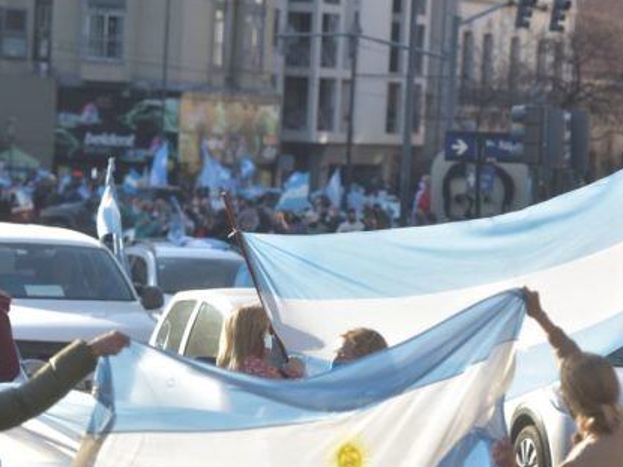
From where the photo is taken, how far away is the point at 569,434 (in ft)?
48.3

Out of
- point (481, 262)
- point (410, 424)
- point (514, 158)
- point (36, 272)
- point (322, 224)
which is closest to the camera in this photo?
point (410, 424)

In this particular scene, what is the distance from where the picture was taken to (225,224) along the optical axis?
38.4 m

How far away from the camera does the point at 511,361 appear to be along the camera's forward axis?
7.73 meters

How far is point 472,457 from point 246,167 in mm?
57375

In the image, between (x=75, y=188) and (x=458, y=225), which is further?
(x=75, y=188)

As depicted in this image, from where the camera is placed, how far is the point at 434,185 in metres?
29.8

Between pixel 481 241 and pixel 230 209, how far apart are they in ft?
3.64

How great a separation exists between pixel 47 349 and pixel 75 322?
34 centimetres

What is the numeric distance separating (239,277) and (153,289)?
10.5ft

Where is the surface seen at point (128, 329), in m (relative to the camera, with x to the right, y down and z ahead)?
(-1.51, 0.79, 17.51)

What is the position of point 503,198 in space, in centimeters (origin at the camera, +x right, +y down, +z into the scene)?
(260, -47, 2887)

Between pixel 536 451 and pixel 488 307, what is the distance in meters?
7.54

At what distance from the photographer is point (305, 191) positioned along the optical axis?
1823 inches

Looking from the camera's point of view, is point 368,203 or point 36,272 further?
point 368,203

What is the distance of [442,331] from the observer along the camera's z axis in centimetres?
775

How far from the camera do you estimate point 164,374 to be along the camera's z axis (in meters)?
7.51

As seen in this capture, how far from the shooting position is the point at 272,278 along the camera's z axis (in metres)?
9.72

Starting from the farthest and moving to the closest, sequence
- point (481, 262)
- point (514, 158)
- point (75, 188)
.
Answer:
1. point (75, 188)
2. point (514, 158)
3. point (481, 262)

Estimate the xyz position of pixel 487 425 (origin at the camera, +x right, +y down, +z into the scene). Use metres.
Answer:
(0.63, 0.69, 7.66)

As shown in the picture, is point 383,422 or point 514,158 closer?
point 383,422

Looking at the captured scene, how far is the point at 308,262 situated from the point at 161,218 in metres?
29.4

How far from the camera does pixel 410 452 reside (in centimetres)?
763
